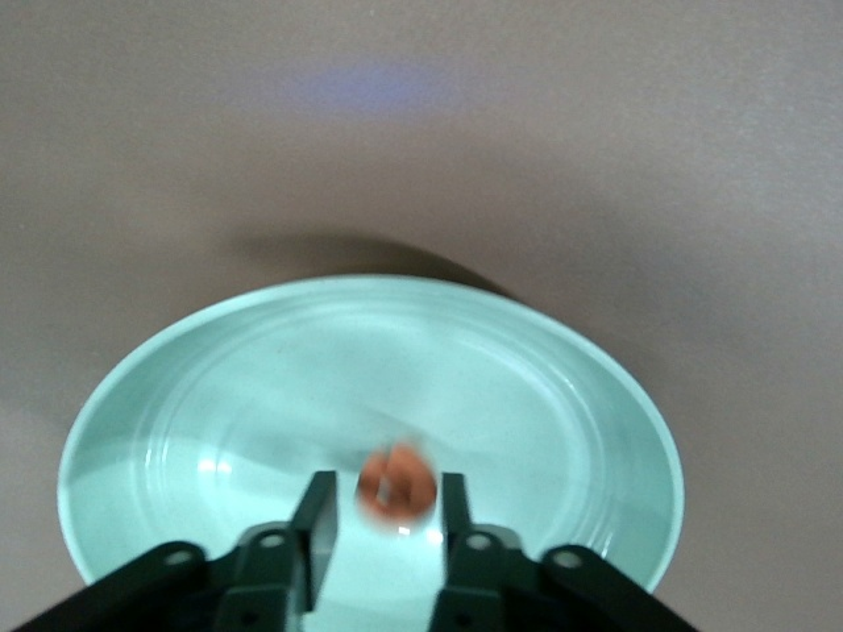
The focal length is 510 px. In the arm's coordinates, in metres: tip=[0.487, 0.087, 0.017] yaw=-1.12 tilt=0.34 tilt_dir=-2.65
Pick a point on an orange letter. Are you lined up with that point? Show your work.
Orange letter: pixel (397, 489)
Where the gripper would land: (391, 503)
Offset right in the image ~ 0.002 m
Offset up in the image ~ 0.011 m
Image right, in the arm's axes = (cos(yaw), sin(yaw)) = (cos(-1.12), sin(-1.12)) = (0.436, -0.900)
Image up, in the arm's axes = (-sin(yaw), cos(yaw)) = (0.900, 0.436)
Move = offset right * image right + offset up * image up = 0.002 * (0.436, -0.900) + 0.011 * (0.900, 0.436) = (0.011, 0.003) m
Goal = tip + move = (0.487, 0.087) + (0.011, 0.003) = (0.498, 0.090) m
Distance to move = sqrt(0.011**2 + 0.003**2) = 0.011 m
Lined up (within 0.02 m)? 0.011 < 0.02, so yes
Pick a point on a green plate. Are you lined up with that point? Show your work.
Green plate: pixel (198, 395)
Where the gripper would land: (391, 503)
Offset right in the image ~ -0.058 m
Offset up in the image ~ 0.036 m
Image right, in the arm's axes = (cos(yaw), sin(yaw)) = (cos(-1.12), sin(-1.12)) = (0.436, -0.900)
Image up, in the arm's axes = (-sin(yaw), cos(yaw)) = (0.900, 0.436)
Move = offset right * image right + offset up * image up = -0.058 * (0.436, -0.900) + 0.036 * (0.900, 0.436) = (0.007, 0.068) m
Goal = tip + move = (0.487, 0.087) + (0.007, 0.068) = (0.494, 0.155) m
Distance to move = sqrt(0.007**2 + 0.068**2) = 0.068 m
Lined up (within 0.02 m)? 0.068 >= 0.02, so no
